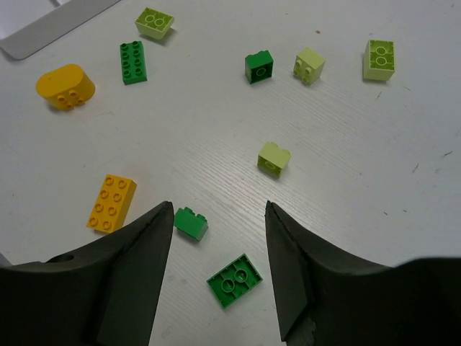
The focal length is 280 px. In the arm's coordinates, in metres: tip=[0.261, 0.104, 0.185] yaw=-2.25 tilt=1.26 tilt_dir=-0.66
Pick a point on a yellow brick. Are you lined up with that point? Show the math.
Yellow brick: at (112, 203)
Going straight down, the gripper lands at: (232, 249)
Error right in the picture ≈ -0.134 m
Error up in the picture ≈ 0.046 m
Picture right, in the arm's axes = (cos(yaw), sin(yaw)) = (cos(-2.25), sin(-2.25)) = (-0.628, -0.778)
Picture up, in the arm's axes = (-sin(yaw), cos(yaw)) = (0.778, -0.628)
Move = error right × picture right + error up × picture up = -0.134 × (-0.628, -0.778) + 0.046 × (0.778, -0.628) = (0.120, 0.075) m
Goal = tip + move = (0.261, 0.104) + (0.120, 0.075) = (0.381, 0.179) m
Distance to move = √(0.120² + 0.075²) = 0.142 m
Lined up (within 0.02 m)? 0.142 ≥ 0.02, so no
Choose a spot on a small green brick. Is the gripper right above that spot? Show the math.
Small green brick: at (260, 63)
Going straight down, the gripper lands at: (232, 249)
Error right in the picture ≈ 0.035 m
Error up in the picture ≈ 0.222 m
Picture right, in the arm's axes = (cos(yaw), sin(yaw)) = (cos(-2.25), sin(-2.25)) = (-0.628, -0.778)
Picture up, in the arm's axes = (-sin(yaw), cos(yaw)) = (0.778, -0.628)
Move = error right × picture right + error up × picture up = 0.035 × (-0.628, -0.778) + 0.222 × (0.778, -0.628) = (0.151, -0.167) m
Goal = tip + move = (0.261, 0.104) + (0.151, -0.167) = (0.412, -0.063) m
Distance to move = √(0.151² + (-0.167)²) = 0.225 m
Lined up (within 0.02 m)? 0.225 ≥ 0.02, so no
